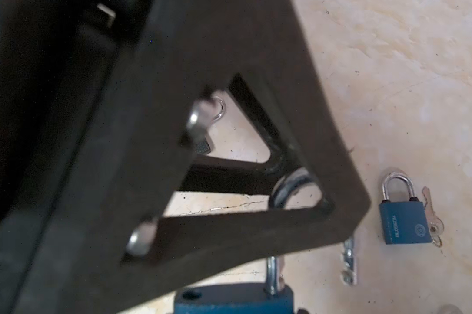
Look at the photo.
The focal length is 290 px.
If you kept only the pixel columns with index above width / 2, would the blue padlock at 403,217 still be visible?
A. yes
B. no
-> A. yes
Suppose the blue padlock at 403,217 gets flicked horizontally so it leaves the picture as soon as possible. Does it go right or left?
A. left
B. right
-> B. right
